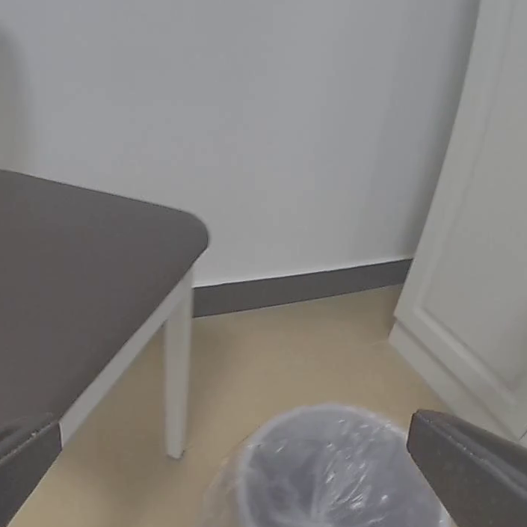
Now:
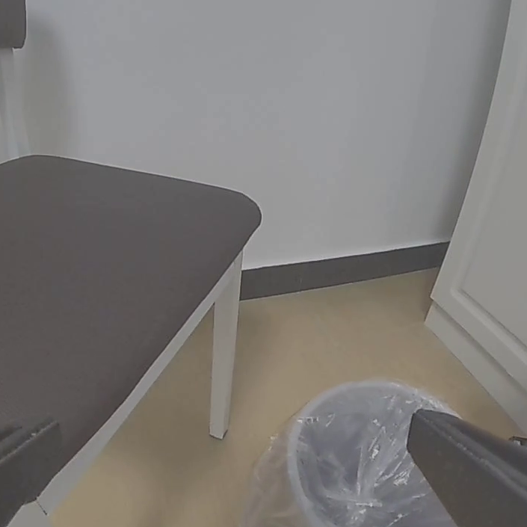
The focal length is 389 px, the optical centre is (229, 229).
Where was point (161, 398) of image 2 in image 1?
[116, 418]
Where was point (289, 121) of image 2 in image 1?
[250, 137]
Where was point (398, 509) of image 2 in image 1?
out of view
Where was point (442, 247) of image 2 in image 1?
[405, 264]
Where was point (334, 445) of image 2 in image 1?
[287, 471]
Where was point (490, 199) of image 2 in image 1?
[451, 217]
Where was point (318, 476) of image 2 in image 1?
[270, 502]
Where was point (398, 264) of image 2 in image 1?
[361, 281]
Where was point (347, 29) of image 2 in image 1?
[310, 46]
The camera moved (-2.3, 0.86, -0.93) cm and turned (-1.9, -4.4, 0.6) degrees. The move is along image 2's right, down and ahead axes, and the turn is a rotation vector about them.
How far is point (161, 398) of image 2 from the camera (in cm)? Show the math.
Same point in image 1: (116, 418)
Lens distortion: too large to triangulate
Estimated depth ~ 68.5 cm
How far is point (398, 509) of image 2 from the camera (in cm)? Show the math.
Same point in image 1: out of view, so can't triangulate
Estimated depth ~ 37.7 cm
